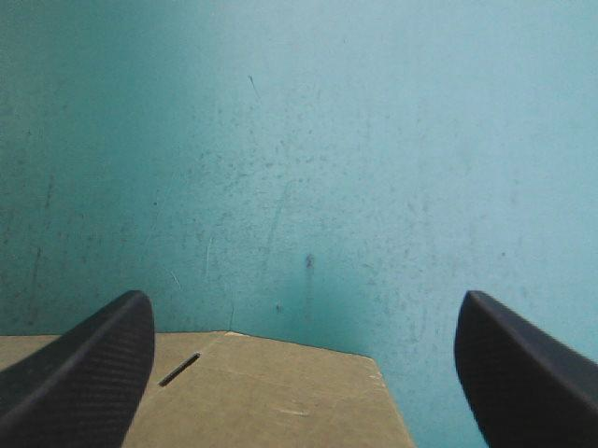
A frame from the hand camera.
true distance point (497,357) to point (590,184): 10.9 inches
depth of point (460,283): 12.4 inches
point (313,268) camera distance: 12.6 inches
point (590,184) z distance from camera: 12.7 inches
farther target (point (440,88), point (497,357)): point (440,88)
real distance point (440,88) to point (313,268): 6.3 inches
